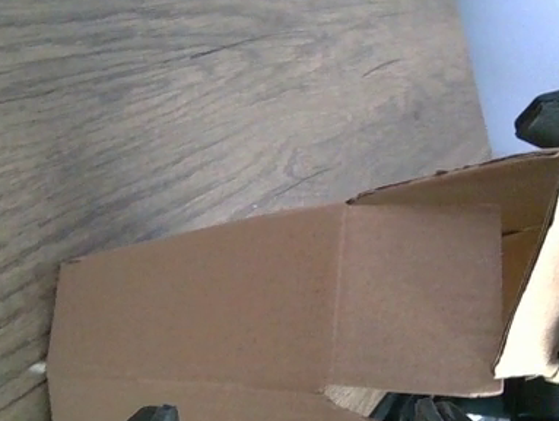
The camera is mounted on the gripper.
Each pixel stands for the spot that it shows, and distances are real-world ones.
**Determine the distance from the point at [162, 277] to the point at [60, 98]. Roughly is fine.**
132 millimeters

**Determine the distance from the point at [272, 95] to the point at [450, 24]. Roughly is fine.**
335 millimeters

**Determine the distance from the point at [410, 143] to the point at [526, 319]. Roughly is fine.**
442 millimeters

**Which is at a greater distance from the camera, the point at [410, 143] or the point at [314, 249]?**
the point at [410, 143]

